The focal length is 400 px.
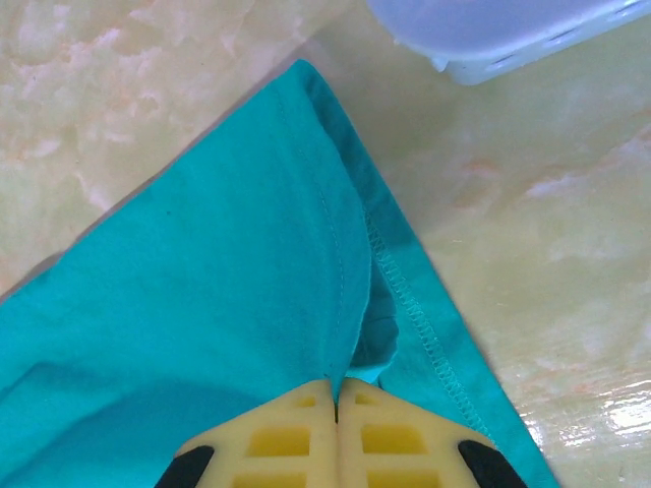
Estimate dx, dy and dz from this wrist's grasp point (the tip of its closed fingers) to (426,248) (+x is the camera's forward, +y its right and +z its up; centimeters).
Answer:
(5.3, 3.4, 3.5)

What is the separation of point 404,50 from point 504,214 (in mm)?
67

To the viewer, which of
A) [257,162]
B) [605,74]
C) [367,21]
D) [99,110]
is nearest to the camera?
[605,74]

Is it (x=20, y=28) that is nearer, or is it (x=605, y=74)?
(x=605, y=74)

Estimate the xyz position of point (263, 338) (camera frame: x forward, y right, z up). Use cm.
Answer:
(17.3, -2.8, -4.1)

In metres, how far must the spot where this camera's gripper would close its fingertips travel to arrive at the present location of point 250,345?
0.091

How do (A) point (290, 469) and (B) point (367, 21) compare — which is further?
(B) point (367, 21)

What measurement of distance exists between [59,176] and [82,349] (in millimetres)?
95

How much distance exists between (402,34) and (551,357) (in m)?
0.122

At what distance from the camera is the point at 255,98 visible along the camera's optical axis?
0.526 feet

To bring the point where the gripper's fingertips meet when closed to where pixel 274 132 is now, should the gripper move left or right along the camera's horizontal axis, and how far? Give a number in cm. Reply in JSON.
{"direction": "left", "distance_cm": 2.3}

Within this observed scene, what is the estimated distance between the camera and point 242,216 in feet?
0.555

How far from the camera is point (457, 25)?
0.196 feet

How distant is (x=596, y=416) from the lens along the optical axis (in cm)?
13.3

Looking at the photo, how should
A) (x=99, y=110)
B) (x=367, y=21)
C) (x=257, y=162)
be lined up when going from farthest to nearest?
(x=99, y=110), (x=257, y=162), (x=367, y=21)

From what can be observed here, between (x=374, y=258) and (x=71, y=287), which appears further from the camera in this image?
(x=71, y=287)

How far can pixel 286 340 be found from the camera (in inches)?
6.67

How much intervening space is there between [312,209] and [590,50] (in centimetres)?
10.4

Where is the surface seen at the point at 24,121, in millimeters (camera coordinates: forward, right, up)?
(215, -166, 68)

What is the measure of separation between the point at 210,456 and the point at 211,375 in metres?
0.134

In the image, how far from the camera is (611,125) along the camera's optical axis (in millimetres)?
121

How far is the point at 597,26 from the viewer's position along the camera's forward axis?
11.4 cm

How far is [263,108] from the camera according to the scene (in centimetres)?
15.9

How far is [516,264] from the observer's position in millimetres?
136

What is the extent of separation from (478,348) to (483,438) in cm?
8.6

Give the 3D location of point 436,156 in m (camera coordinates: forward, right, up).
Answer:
(0.140, 0.038, 0.031)

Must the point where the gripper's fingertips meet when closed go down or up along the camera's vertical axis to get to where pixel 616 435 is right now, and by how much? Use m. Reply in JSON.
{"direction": "down", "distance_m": 0.028}
